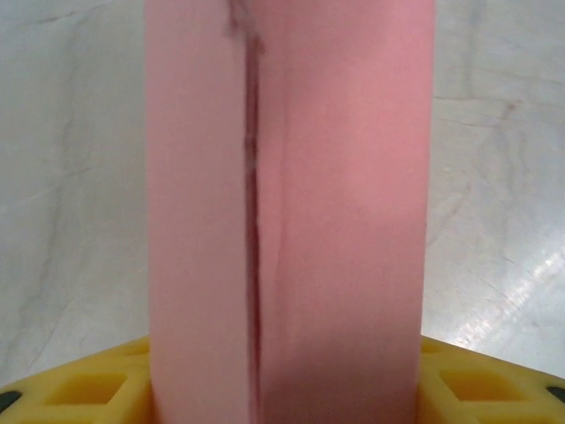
From the camera's viewpoint, the closer of the spot at [80, 207] and the pink box at [342, 214] is the pink box at [342, 214].
From the camera's viewpoint, the closer of the spot at [496, 0] and the spot at [112, 284] is the spot at [496, 0].
From the pink box at [342, 214] to the spot at [496, 0] it is 14.5 cm.
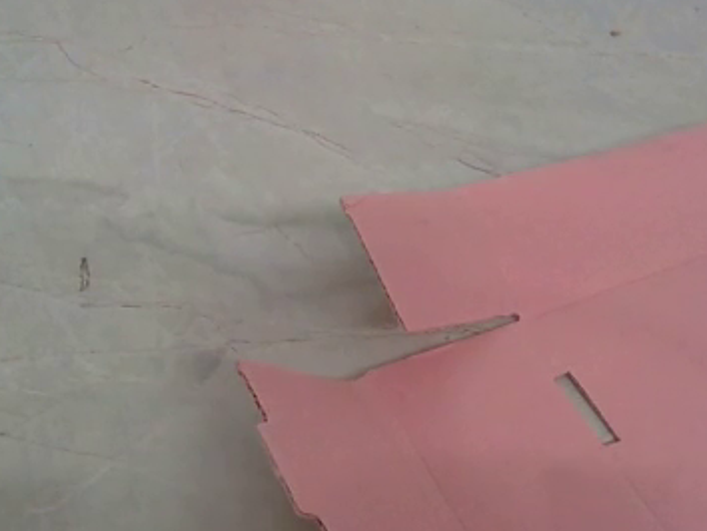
From the camera's viewpoint, the closer of the spot at [132, 232] and the spot at [386, 92] is the spot at [132, 232].
From the camera's viewpoint, the closer of the paper box at [686, 446] and the spot at [348, 160] is the paper box at [686, 446].
From the spot at [264, 494] to the paper box at [686, 446] it is 9.7 cm.
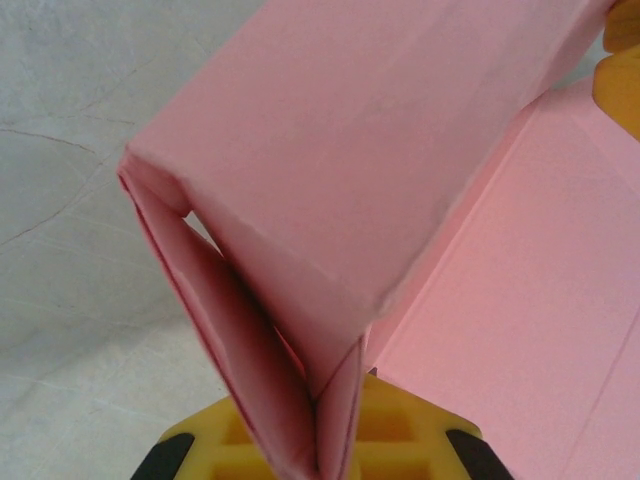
From the camera's viewpoint, the closer of the spot at [552, 389] and the spot at [47, 37] is the spot at [47, 37].
From the camera's viewpoint, the closer of the spot at [521, 256] and the spot at [50, 443] is the spot at [50, 443].
From the spot at [572, 237] to the spot at [521, 256] it is 2.7 cm.
